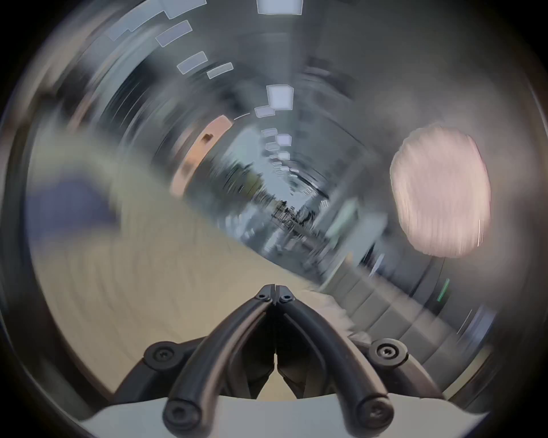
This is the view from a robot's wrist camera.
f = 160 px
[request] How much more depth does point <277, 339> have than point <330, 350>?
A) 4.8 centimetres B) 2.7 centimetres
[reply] B
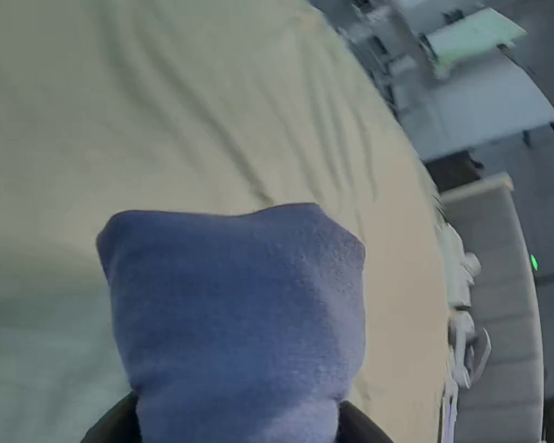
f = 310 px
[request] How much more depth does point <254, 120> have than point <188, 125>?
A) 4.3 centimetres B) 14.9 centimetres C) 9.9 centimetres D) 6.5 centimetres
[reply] D
